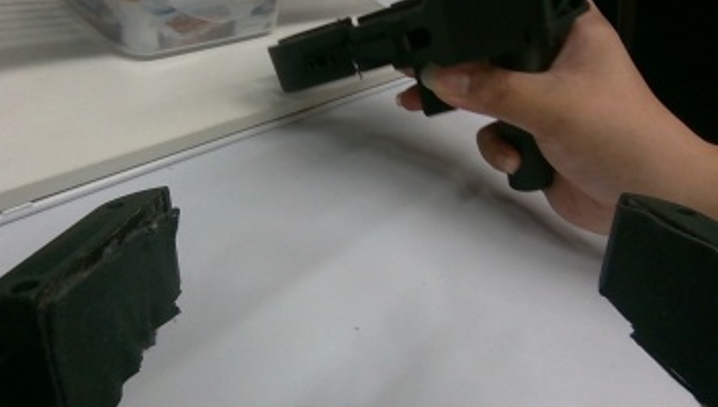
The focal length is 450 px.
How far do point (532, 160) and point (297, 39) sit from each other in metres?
0.131

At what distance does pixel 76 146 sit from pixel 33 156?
16 millimetres

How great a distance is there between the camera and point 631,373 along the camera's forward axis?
0.657 ft

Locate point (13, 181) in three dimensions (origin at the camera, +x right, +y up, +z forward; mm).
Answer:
(-127, 8, 159)

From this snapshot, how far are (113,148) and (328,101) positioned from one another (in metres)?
0.136

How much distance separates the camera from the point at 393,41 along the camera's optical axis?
18.3 cm

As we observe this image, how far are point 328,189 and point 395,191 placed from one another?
0.127 ft

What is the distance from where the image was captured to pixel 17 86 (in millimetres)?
193

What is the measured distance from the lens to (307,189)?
224mm

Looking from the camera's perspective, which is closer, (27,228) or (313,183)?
(27,228)

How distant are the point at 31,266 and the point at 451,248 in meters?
0.188

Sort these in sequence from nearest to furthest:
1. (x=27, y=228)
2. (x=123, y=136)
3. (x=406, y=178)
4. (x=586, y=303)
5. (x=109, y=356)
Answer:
(x=109, y=356) → (x=27, y=228) → (x=123, y=136) → (x=586, y=303) → (x=406, y=178)

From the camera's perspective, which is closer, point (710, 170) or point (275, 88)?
point (710, 170)

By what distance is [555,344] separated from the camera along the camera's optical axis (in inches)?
7.84

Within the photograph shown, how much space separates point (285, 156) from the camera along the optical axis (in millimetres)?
237

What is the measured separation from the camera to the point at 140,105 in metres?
0.210

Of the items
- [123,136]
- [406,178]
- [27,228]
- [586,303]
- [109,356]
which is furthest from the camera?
[406,178]

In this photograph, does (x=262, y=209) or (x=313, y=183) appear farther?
(x=313, y=183)

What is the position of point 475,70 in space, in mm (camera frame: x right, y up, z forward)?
(51, 58, 194)

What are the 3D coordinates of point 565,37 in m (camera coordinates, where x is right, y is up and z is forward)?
(0.091, 0.073, 0.196)

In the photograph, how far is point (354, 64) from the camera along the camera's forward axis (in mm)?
204

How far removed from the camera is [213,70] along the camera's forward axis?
25.0 centimetres

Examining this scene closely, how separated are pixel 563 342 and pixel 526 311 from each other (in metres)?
0.020
